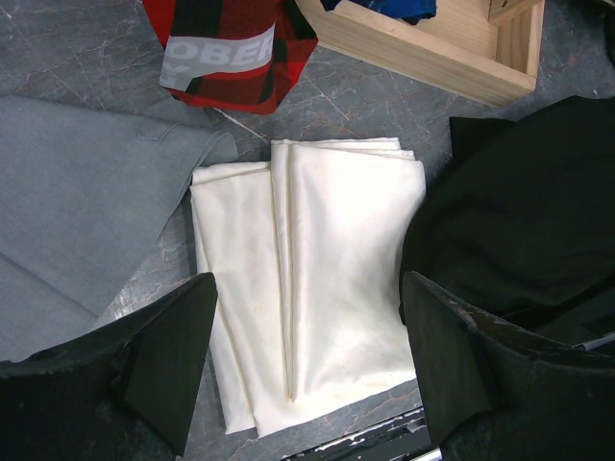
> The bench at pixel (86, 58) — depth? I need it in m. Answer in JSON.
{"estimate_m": 0.302}
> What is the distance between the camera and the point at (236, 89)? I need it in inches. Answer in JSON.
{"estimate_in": 8.2}
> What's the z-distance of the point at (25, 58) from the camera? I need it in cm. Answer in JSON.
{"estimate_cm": 28.7}
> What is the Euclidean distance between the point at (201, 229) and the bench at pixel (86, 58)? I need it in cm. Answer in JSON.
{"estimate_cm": 16.8}
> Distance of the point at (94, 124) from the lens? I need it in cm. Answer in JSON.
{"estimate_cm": 28.9}
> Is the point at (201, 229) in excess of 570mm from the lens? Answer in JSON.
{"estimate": false}
